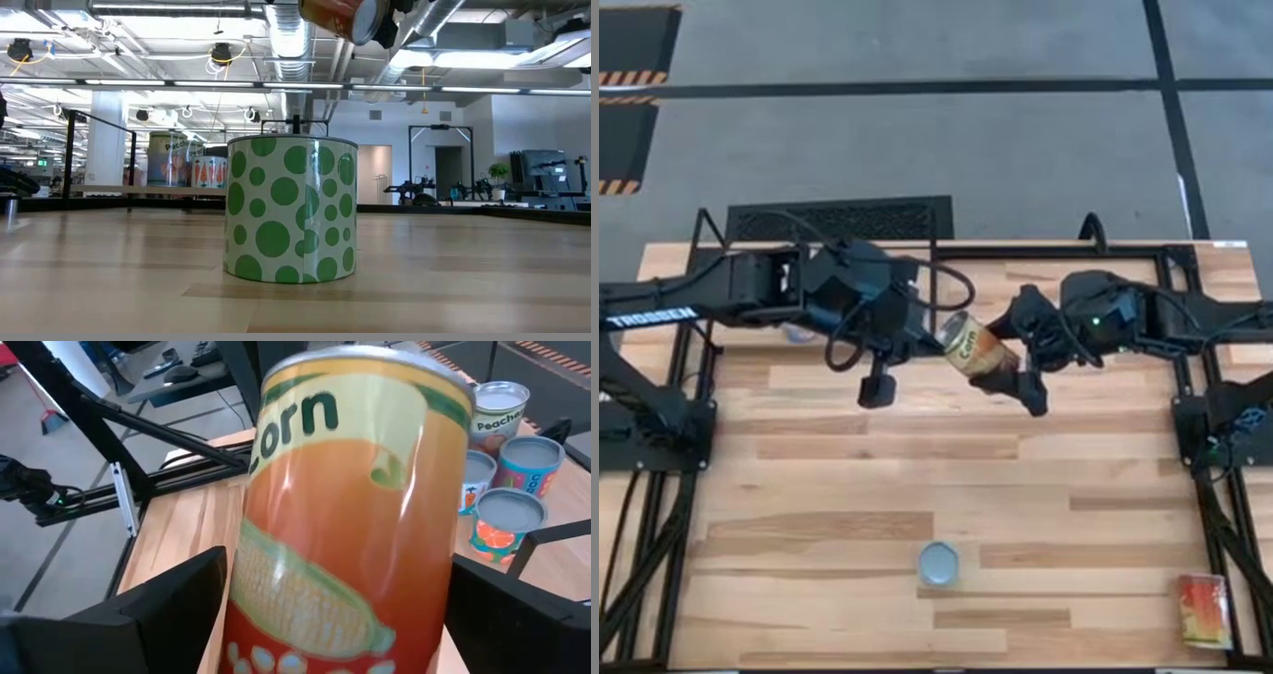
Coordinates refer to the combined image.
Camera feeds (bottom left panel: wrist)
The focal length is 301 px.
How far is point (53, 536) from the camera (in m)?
1.99
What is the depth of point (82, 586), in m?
1.61
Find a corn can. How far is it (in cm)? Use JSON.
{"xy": [355, 517], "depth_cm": 7.0}
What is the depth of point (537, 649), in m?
0.06
